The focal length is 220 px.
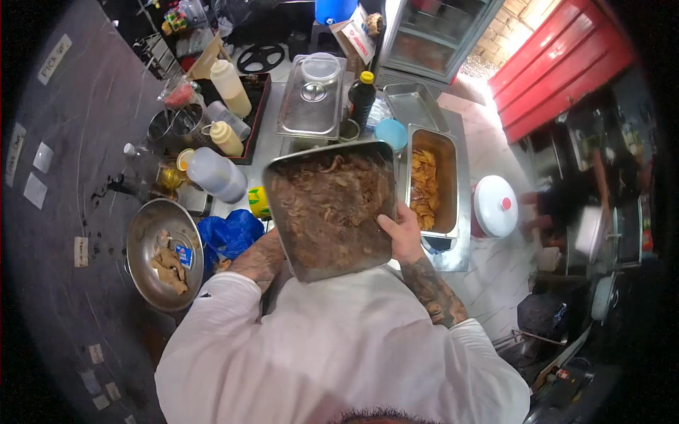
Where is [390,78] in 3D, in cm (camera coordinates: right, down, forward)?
(43.2, -103.5, 154.7)

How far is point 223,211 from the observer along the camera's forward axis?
0.651 meters

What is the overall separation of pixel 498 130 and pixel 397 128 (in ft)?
6.293

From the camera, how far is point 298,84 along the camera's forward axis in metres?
0.578

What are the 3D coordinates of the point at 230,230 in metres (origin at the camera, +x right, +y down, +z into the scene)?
(-0.277, 0.071, 0.510)

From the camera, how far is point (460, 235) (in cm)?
66.6

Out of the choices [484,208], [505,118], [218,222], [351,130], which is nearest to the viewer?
[218,222]

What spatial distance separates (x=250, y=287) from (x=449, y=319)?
404 millimetres

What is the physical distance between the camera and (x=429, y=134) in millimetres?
652

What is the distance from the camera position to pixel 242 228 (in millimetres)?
528

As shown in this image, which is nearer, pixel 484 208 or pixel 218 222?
pixel 218 222

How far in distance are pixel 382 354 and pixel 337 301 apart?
0.108 meters

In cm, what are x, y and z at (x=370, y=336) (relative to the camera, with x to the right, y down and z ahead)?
(4.4, 18.2, 25.2)

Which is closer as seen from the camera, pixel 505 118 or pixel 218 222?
pixel 218 222

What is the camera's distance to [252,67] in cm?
160.4

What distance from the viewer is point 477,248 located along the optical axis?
59.04 inches

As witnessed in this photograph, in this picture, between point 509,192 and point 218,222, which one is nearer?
point 218,222

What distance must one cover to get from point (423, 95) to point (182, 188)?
0.994 m

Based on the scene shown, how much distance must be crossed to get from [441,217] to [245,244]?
0.591 m

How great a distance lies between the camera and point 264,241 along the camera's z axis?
0.444 meters

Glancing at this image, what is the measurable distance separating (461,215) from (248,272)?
0.683 m

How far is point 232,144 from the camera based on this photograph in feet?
1.875

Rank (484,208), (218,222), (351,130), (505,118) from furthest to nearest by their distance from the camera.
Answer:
(505,118), (484,208), (351,130), (218,222)
